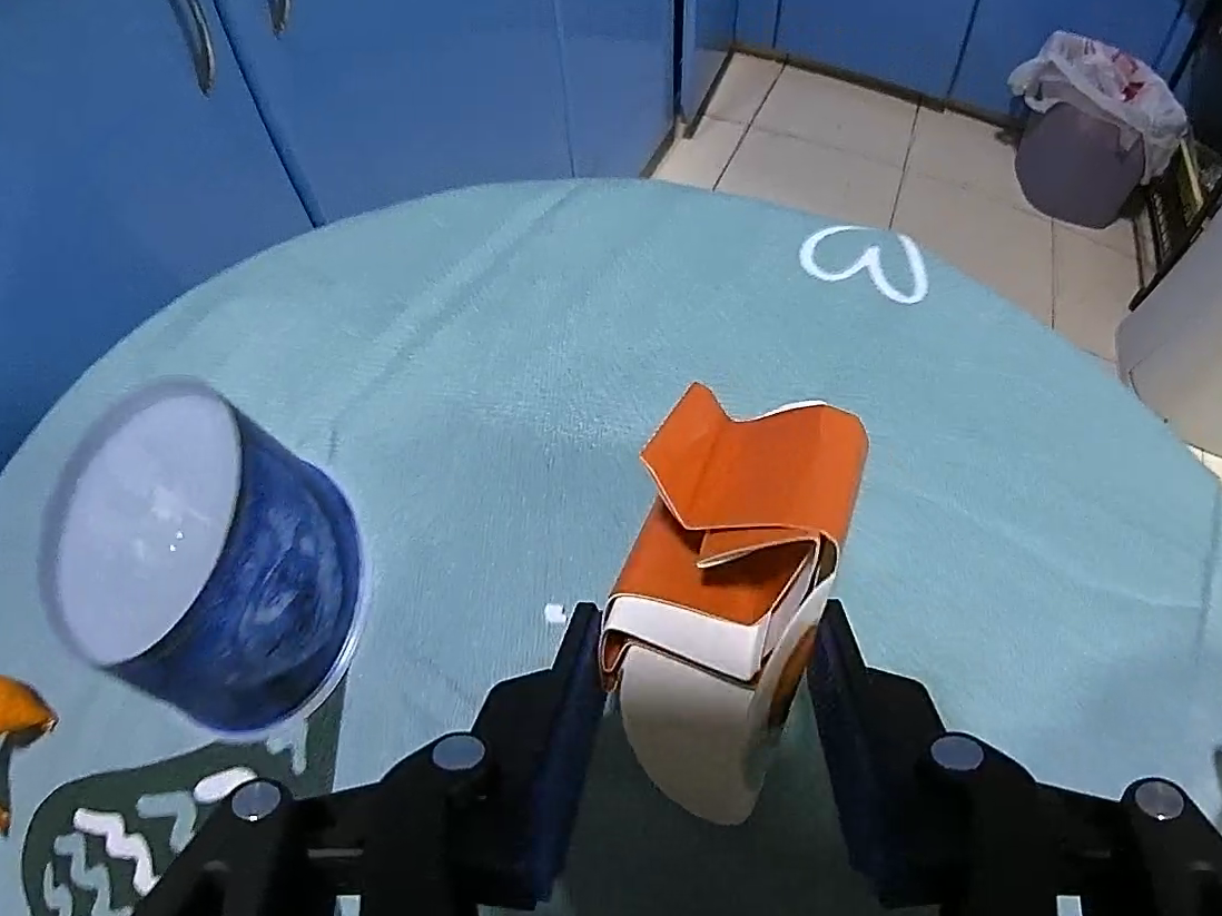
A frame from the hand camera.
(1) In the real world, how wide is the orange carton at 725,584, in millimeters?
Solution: Around 33 mm, I'd say.
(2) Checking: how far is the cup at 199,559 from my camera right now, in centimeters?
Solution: Depth: 10.6 cm.
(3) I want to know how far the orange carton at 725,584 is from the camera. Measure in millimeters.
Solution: 108 mm.
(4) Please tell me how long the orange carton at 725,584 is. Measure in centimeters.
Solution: About 6.8 cm, I think.
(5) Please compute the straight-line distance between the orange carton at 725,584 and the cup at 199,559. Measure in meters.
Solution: Looks like 0.102 m.
